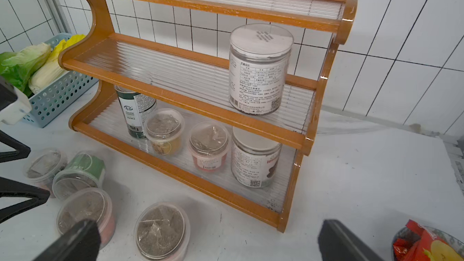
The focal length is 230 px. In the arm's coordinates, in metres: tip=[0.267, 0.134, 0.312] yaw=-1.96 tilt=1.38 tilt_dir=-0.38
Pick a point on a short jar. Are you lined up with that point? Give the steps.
Short jar: at (260, 42)
Where the gripper would land if lowered straight down: below the image
Offset right in the image ≈ 0.063 m
Offset up in the image ≈ 0.238 m
Image right, in the arm's axes = (cos(yaw), sin(yaw)) = (cos(-1.96), sin(-1.96)) = (-0.379, -0.925)
Image up, in the arm's axes = (-sin(yaw), cos(yaw)) = (0.925, -0.379)
Move = offset right × image right + offset up × image up = 0.063 × (-0.379, -0.925) + 0.238 × (0.925, -0.379) = (0.196, -0.148) m
Target = tip + move = (0.267, 0.134) + (0.196, -0.148) = (0.463, -0.014) m
Length of the move = √(0.196² + (-0.148)²) = 0.246 m
Lined up (within 0.02 m)? 0.246 ≥ 0.02, so no
